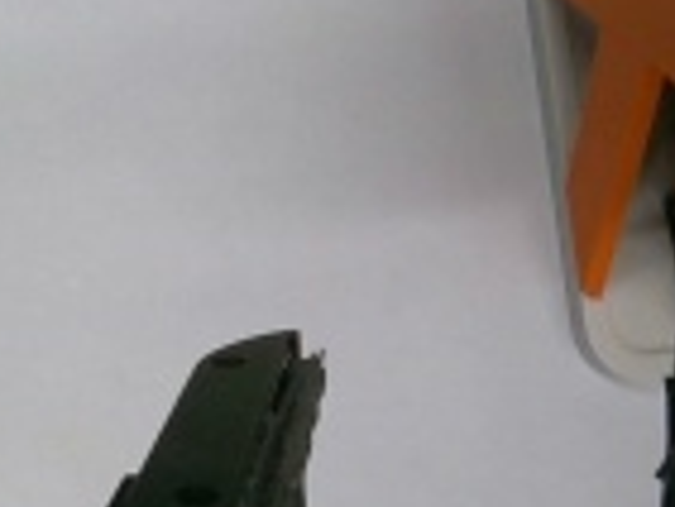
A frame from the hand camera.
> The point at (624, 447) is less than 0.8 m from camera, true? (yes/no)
yes
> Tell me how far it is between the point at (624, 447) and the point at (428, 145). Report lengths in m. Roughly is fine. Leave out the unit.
0.12
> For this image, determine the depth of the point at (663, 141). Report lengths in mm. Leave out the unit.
349
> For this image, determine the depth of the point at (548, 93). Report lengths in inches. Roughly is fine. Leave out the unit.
14
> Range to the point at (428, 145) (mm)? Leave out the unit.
352
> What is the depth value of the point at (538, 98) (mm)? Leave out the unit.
359
